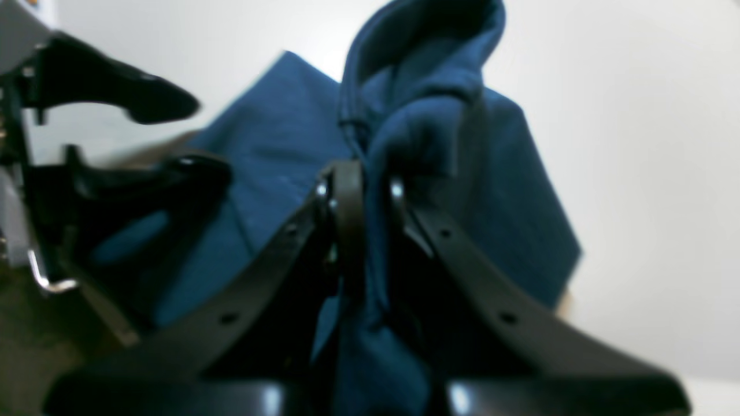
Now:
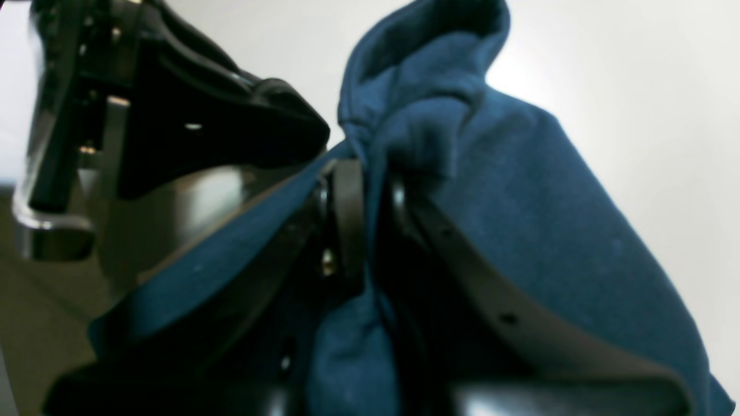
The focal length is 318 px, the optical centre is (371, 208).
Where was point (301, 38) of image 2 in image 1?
[160, 39]
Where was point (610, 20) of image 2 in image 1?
out of view
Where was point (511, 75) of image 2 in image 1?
[310, 28]
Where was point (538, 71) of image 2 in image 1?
[326, 22]
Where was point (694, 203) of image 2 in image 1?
hidden
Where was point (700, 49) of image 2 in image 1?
out of view
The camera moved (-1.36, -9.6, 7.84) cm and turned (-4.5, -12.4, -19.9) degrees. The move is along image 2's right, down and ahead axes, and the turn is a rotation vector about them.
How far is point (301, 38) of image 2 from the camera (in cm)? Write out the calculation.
In image 1: (160, 39)
Lens distortion: small
Without the rotation = (160, 39) rotated by (4.5, 12.4, 19.9) degrees = (307, -26)
Parallax in y = -26 − 38 = -64 px
Pixels from centre = -26 − 208 = -234 px
Depth = (focal length × move down − pixels from centre × move ahead) / parallax = (318 × (-9.6) − (-234) × 7.84) / (-64) = (-3052.8 − (-1834.56)) / (-64) = -1218.24 / (-64) = 19.0 cm
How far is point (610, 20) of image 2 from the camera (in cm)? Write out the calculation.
In image 1: out of view, so can't triangulate
Estimated depth ≈ 17.2 cm
